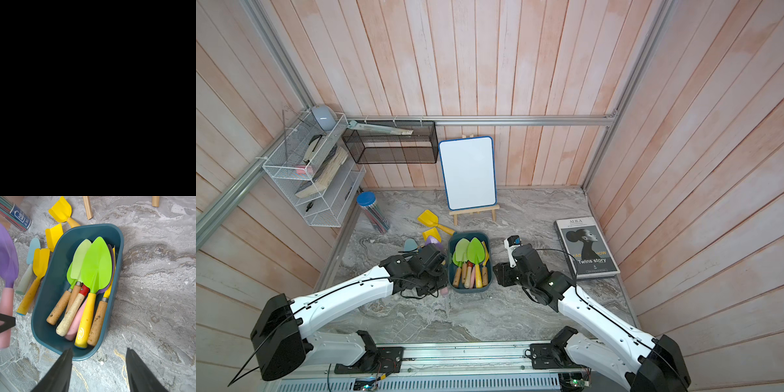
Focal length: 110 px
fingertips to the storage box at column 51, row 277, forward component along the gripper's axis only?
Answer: About 183 millimeters, forward only.
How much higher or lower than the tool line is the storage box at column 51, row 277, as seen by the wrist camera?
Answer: Shift 2 millimeters up to line up.
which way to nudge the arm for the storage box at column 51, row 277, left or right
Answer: Left for the storage box at column 51, row 277.
